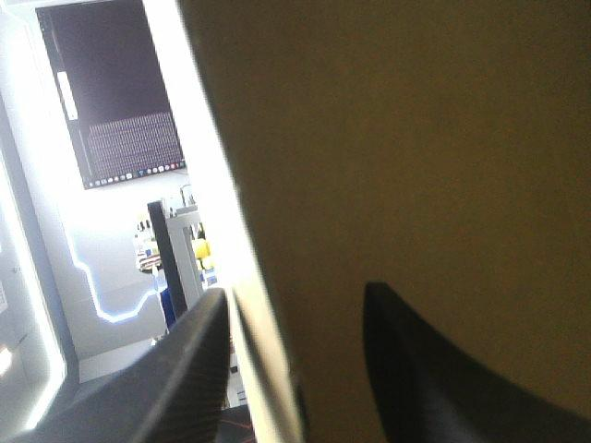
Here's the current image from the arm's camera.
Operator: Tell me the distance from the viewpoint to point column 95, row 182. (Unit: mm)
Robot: 4244 mm.
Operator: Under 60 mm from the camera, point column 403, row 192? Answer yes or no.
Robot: No.
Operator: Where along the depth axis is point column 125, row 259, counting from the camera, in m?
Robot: 4.503 m.
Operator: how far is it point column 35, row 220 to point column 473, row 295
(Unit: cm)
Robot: 474.9 cm.
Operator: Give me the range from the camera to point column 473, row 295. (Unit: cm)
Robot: 13.1 cm.
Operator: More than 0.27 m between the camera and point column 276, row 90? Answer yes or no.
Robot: No.
